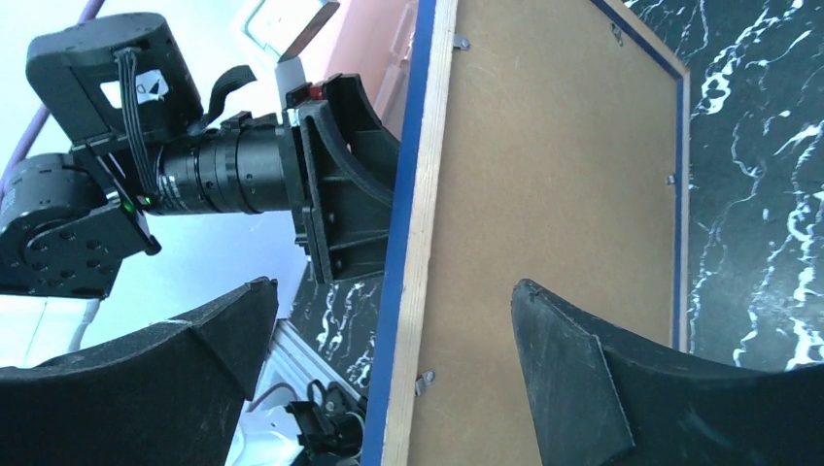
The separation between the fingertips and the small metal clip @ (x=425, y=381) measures 6.2 cm.
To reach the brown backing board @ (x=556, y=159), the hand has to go right.
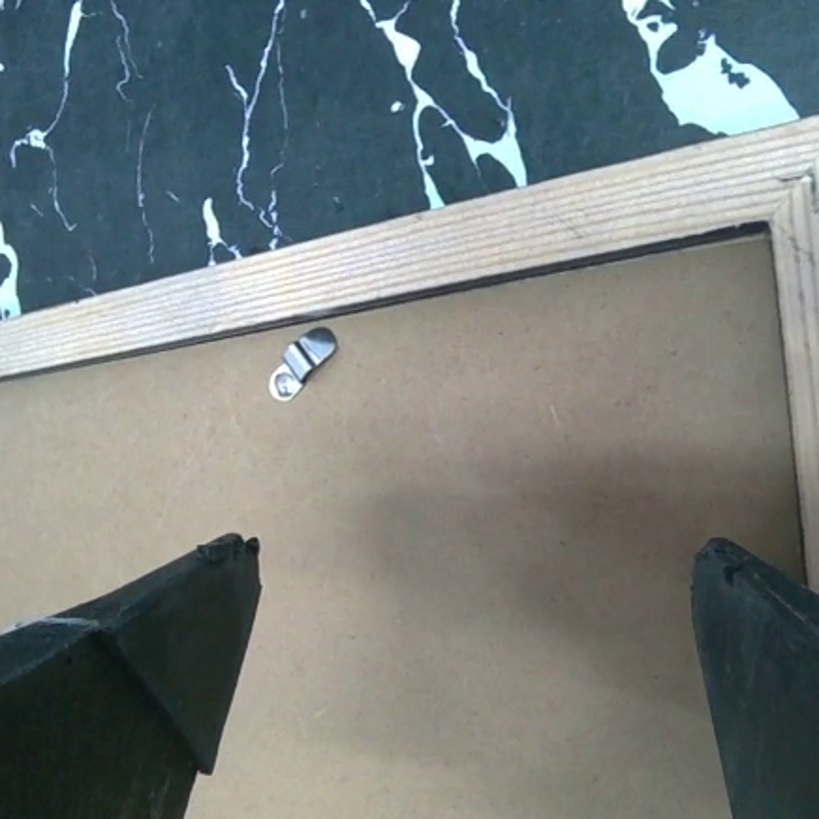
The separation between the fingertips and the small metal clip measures 7.1 cm.
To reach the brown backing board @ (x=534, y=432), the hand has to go right.
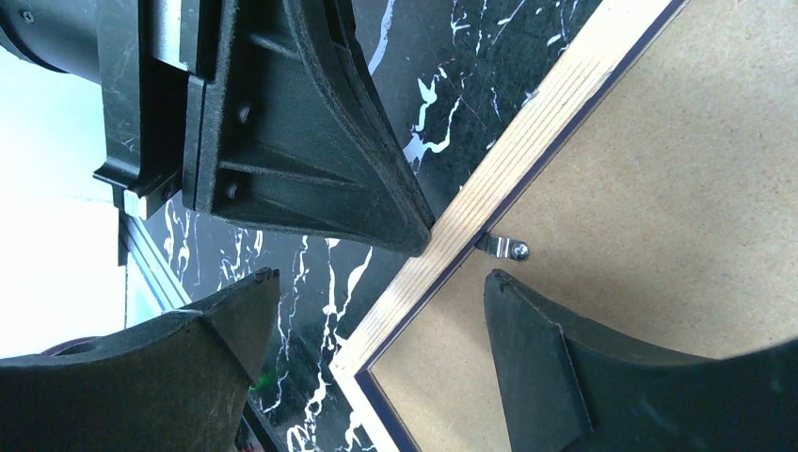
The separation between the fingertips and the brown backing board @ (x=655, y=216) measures 9.1 cm.
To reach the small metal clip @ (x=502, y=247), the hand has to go right.
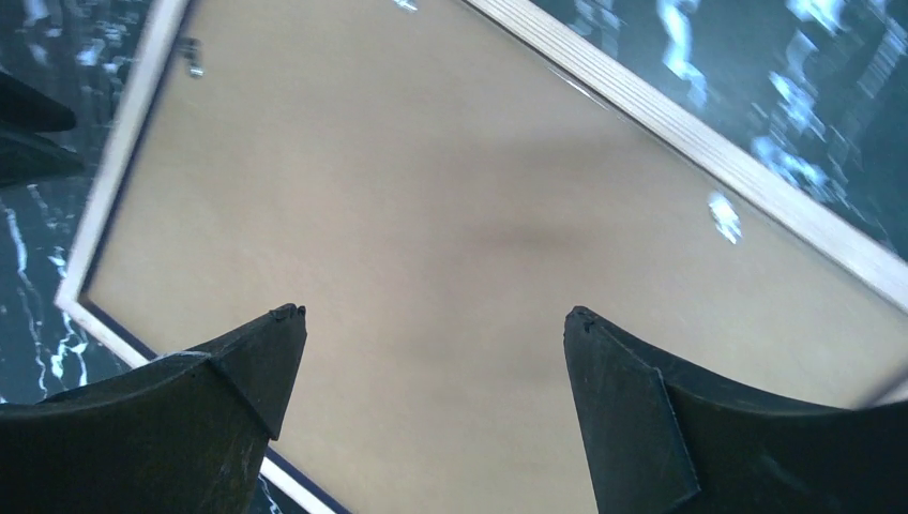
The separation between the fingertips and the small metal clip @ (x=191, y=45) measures 24.8 cm.
